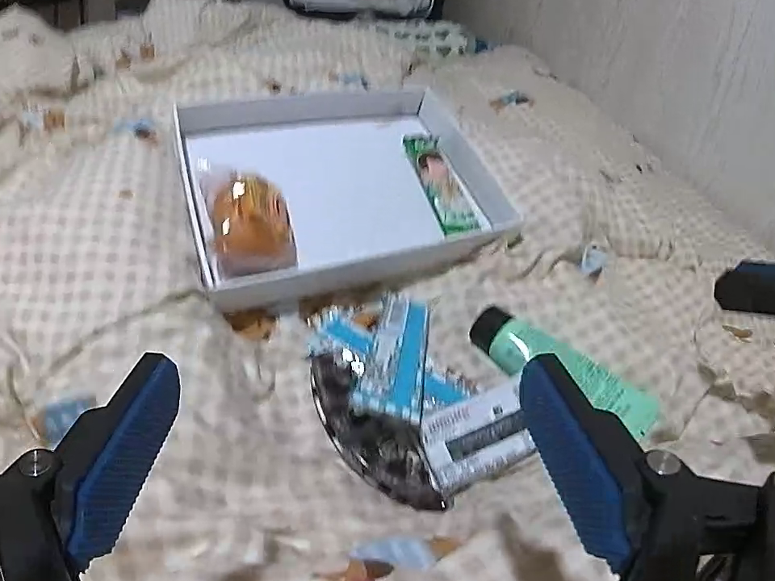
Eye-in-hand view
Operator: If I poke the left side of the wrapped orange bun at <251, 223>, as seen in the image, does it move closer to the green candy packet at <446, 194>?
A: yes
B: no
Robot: A
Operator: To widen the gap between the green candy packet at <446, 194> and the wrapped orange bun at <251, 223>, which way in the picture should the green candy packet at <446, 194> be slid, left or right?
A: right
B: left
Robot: A
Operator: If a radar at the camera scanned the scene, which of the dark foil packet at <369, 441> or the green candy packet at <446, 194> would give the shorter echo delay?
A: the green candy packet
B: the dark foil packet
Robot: B
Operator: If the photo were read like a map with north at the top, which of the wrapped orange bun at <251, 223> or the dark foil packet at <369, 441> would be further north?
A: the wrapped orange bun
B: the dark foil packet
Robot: A
